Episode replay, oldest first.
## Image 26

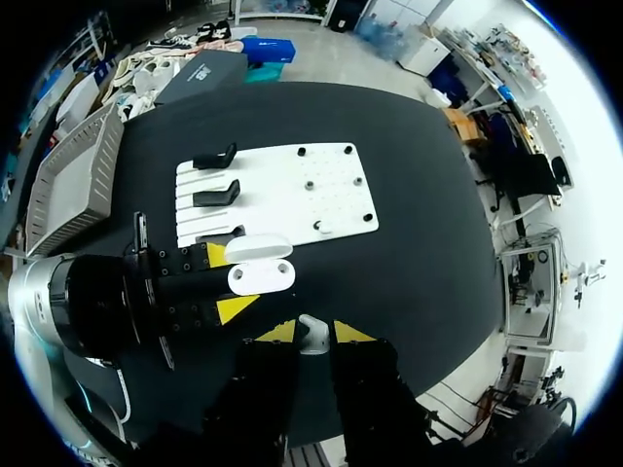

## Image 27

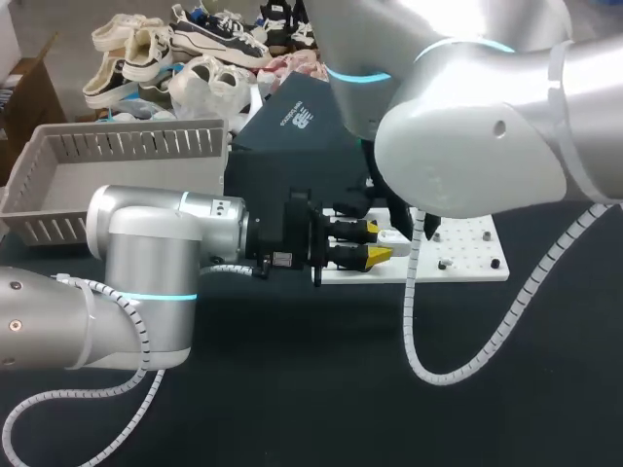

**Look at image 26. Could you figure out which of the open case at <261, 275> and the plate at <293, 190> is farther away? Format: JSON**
{"result": "plate"}

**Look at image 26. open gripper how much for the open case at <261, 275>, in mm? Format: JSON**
{"result_mm": 39}

